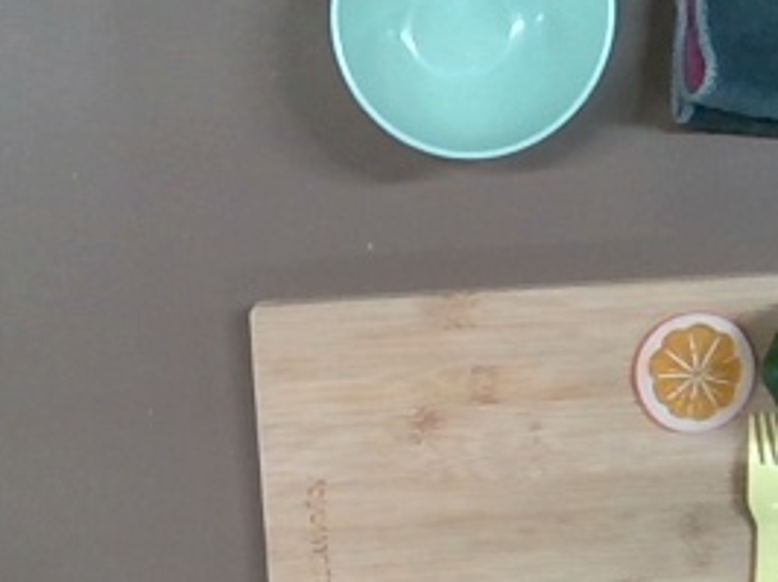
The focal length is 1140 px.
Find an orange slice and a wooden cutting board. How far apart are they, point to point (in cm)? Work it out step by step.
Orange slice: pixel (694, 369), depth ≈ 54.0 cm
Wooden cutting board: pixel (504, 560), depth ≈ 56.2 cm
Difference in the image plane ≈ 12.9 cm
Depth difference = 56.2 − 54.0 = 2.2 cm
Distance = √(difference in the image plane² + depth difference²) = √(12.9² + 2.2²) = 13.1 cm
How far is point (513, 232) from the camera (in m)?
0.547
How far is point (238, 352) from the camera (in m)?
0.560
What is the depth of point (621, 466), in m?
0.553
